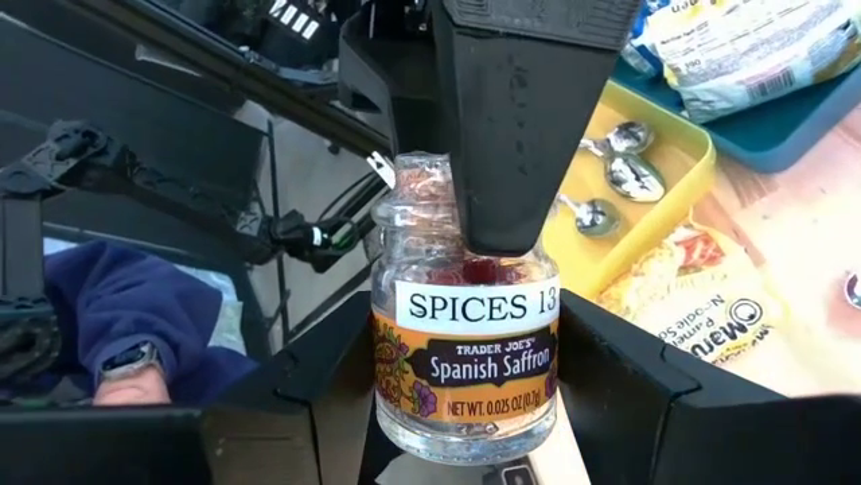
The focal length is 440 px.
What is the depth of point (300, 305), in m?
2.43
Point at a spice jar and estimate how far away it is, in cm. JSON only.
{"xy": [464, 305], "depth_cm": 7.7}
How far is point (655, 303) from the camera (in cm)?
35.6
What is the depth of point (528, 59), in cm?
6.6
